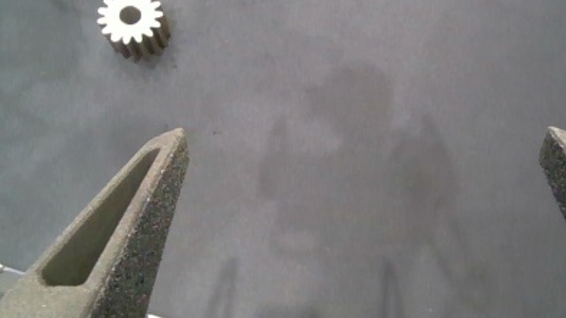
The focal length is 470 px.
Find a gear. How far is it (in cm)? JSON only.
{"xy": [134, 20], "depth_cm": 31.9}
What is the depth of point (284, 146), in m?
0.32
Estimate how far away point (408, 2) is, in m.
0.36
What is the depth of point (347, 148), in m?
0.33
